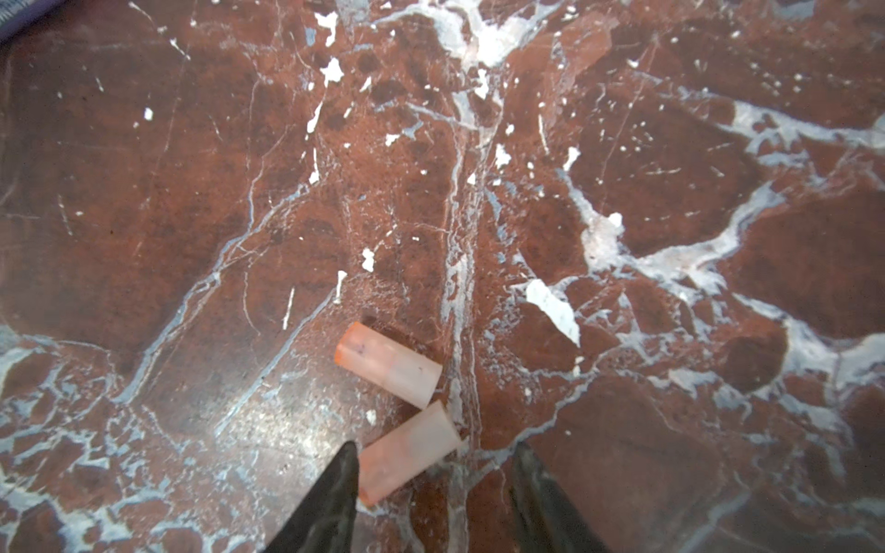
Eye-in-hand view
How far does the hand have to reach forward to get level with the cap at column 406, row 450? 1.0 cm
